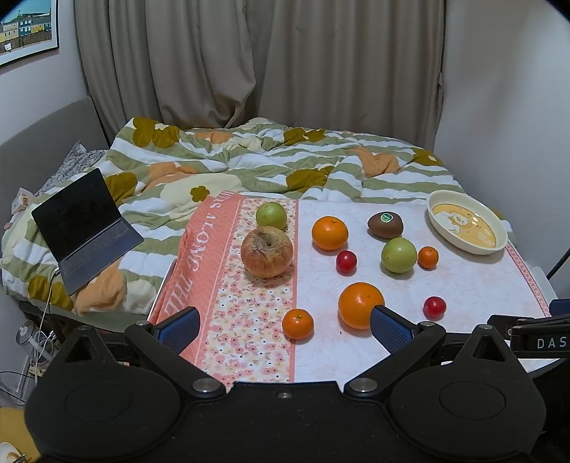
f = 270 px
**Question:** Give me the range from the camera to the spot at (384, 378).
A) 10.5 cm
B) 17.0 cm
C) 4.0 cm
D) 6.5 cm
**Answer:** D

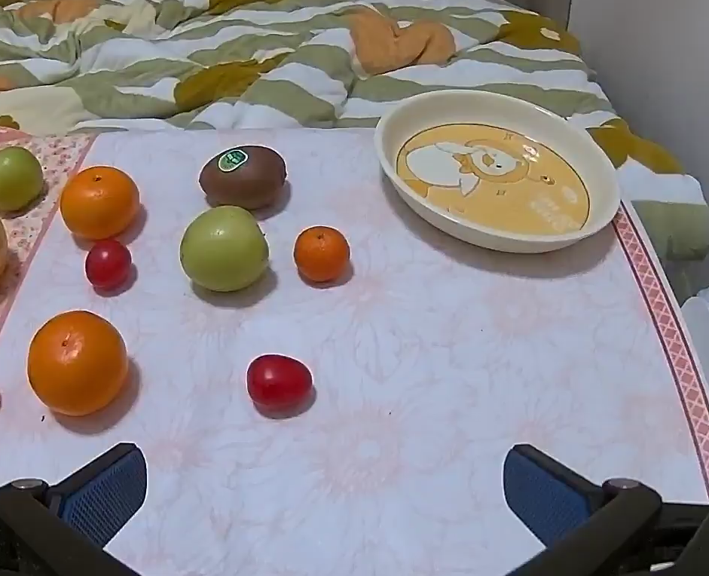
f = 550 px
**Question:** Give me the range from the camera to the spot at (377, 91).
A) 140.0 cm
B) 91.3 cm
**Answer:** B

